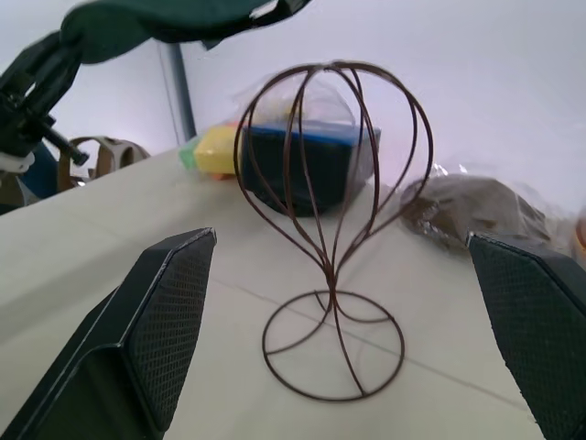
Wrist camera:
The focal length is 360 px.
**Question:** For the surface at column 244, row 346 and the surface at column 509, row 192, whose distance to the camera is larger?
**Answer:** The surface at column 509, row 192

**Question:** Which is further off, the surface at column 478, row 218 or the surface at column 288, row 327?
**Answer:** The surface at column 478, row 218

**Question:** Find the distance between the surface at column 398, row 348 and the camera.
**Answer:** 38 cm

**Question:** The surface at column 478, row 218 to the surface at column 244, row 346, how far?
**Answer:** 36 cm

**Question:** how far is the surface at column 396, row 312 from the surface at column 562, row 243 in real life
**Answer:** 26 cm

